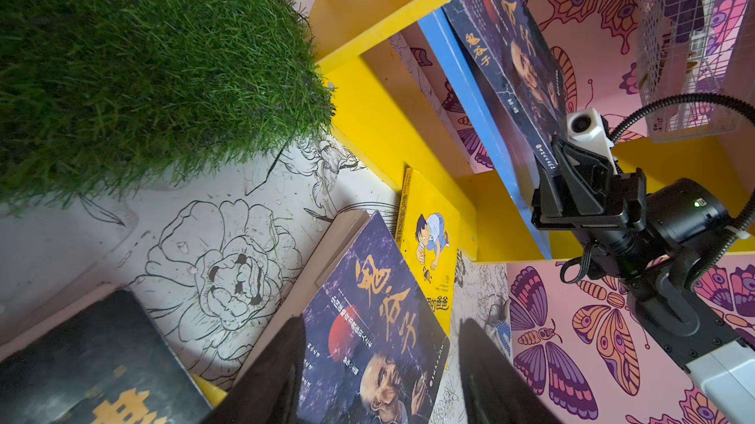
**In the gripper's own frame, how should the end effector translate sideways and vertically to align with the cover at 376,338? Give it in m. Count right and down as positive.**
[-0.002, 0.144]

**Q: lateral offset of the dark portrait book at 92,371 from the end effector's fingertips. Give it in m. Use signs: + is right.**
-0.104

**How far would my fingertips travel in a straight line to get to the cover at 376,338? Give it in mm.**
174

